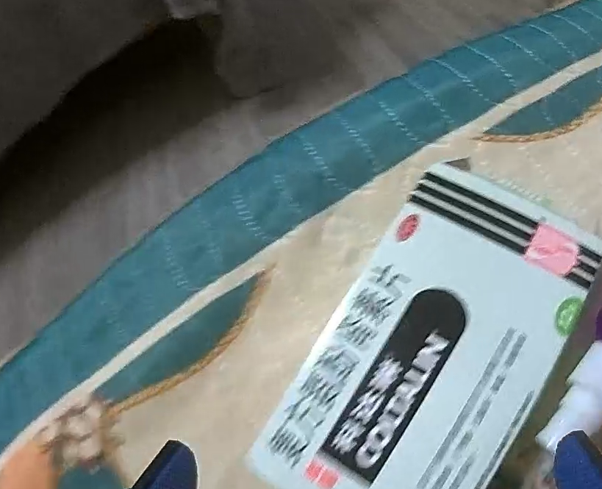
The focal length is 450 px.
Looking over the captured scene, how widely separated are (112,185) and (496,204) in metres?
0.611

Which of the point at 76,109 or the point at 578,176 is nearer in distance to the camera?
the point at 578,176

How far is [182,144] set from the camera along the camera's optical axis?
24.58 inches

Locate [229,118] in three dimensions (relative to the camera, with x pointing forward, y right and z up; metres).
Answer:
(0.618, -0.103, 0.178)

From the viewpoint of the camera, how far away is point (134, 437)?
16.6 centimetres

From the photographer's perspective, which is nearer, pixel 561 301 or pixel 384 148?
pixel 561 301

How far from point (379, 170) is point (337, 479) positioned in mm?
119

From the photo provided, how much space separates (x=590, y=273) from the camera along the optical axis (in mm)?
125

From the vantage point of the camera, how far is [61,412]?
0.591ft

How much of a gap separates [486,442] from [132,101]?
0.788 m

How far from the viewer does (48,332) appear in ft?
0.669

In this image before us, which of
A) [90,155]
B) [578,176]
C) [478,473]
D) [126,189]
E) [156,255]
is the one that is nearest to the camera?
[478,473]

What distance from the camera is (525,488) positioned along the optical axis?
0.382 feet

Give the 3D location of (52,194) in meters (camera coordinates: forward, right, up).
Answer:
(0.698, -0.431, 0.100)

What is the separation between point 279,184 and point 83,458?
148 millimetres

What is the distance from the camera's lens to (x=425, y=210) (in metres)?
0.152

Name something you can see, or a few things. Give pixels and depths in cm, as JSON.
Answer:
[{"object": "pale green box", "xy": [427, 368], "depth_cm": 12.8}]

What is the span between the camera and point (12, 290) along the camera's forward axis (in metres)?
0.627
